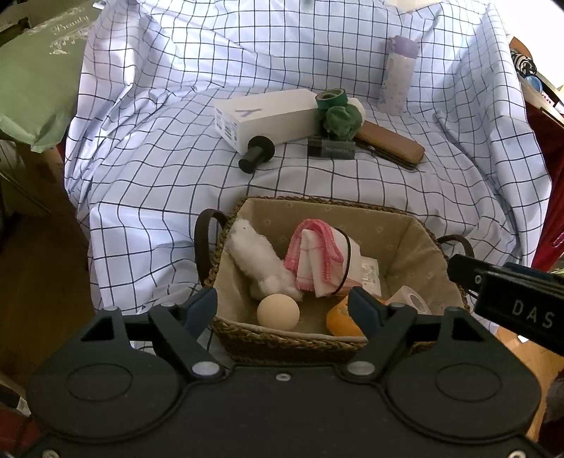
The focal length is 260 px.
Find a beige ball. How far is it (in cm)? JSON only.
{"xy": [277, 312], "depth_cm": 22.4}
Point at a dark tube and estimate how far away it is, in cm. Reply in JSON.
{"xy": [331, 150], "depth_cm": 34.7}
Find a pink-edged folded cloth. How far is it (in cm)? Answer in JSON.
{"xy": [317, 254], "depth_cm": 25.7}
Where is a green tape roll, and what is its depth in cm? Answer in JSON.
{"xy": [330, 97], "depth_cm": 34.9}
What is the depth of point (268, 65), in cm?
50.5
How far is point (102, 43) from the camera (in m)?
0.30
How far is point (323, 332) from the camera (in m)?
0.25
